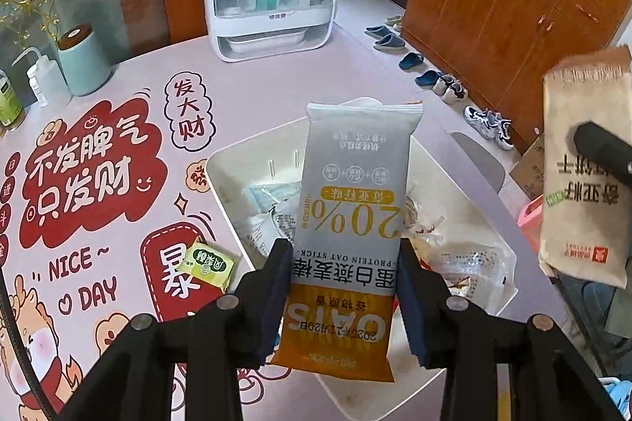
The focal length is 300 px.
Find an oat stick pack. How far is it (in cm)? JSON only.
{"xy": [350, 227], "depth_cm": 10.9}
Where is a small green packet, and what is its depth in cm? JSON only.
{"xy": [210, 263], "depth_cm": 30.7}
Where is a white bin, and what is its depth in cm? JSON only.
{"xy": [499, 270], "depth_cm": 26.6}
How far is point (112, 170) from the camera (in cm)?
36.8
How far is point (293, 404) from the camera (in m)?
0.24
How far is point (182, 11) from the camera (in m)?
0.55
